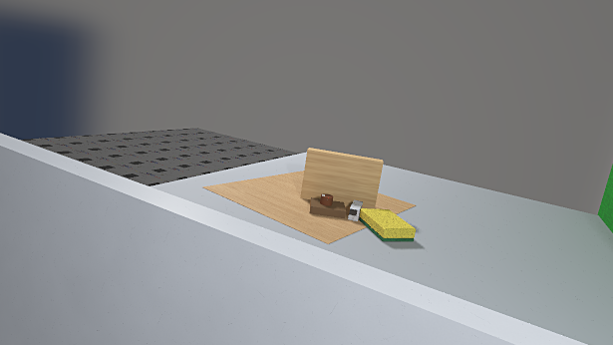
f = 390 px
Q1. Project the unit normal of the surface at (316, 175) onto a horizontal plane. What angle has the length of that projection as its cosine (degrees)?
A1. 0

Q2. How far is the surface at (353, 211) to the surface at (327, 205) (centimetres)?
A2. 5

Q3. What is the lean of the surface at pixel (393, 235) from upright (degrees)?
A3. 1

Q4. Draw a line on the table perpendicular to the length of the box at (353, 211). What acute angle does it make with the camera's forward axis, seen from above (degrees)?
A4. 76

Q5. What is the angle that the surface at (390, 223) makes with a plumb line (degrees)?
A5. 89

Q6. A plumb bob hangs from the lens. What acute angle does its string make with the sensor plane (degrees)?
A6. 14

